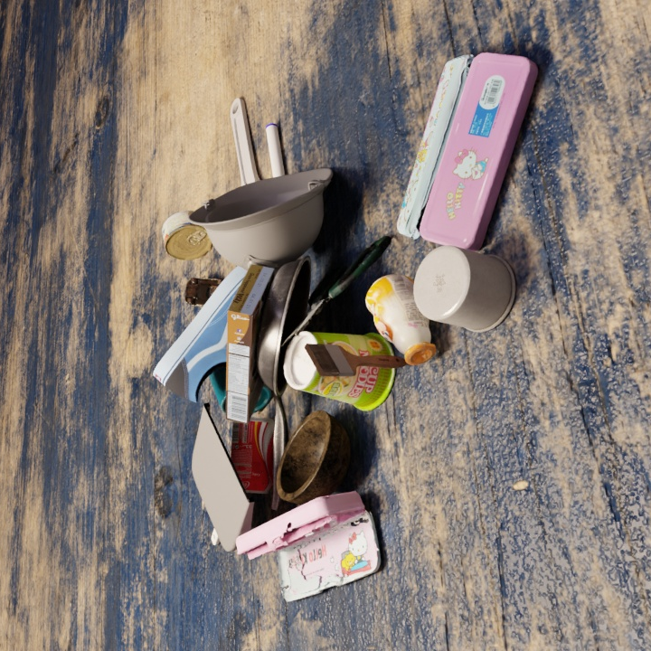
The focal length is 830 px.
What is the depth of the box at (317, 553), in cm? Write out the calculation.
Endpoints: (236, 552), (364, 504)
Physical size: about 17.0 cm
Size in the image = sqrt((364 - 236)^2 + (552 - 504)^2) = 137 px
Distance = focal length * physical size / size in the image = 830 * 17.0 / 137 = 103.0 cm
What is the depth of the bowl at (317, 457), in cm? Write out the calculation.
Endpoints: (313, 411), (313, 499)
Physical size: about 11.0 cm
Size in the image = 499 - 411 = 88 px
Distance = focal length * physical size / size in the image = 830 * 11.0 / 88 = 103.8 cm
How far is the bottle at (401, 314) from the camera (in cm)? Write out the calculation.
Endpoints: (382, 276), (419, 364)
Physical size: about 11.0 cm
Size in the image = sqrt((419 - 382)^2 + (364 - 276)^2) = 95 px
Distance = focal length * physical size / size in the image = 830 * 11.0 / 95 = 96.1 cm
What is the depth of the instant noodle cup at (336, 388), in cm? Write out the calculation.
Endpoints: (283, 370), (395, 370)
Physical size: about 13.6 cm
Size in the image = 395 - 283 = 112 px
Distance = focal length * physical size / size in the image = 830 * 13.6 / 112 = 100.8 cm
